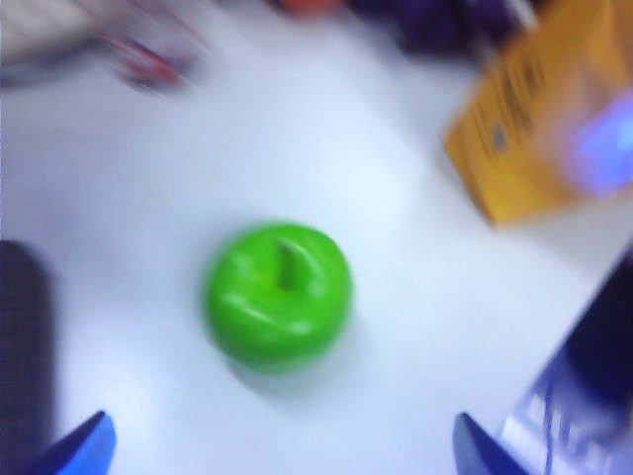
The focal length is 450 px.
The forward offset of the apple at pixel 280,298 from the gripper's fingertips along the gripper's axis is 107 mm.
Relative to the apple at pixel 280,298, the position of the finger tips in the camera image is lower.
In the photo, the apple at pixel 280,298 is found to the left of the gripper.
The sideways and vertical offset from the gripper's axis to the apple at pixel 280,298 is 13 mm left and 48 mm down.
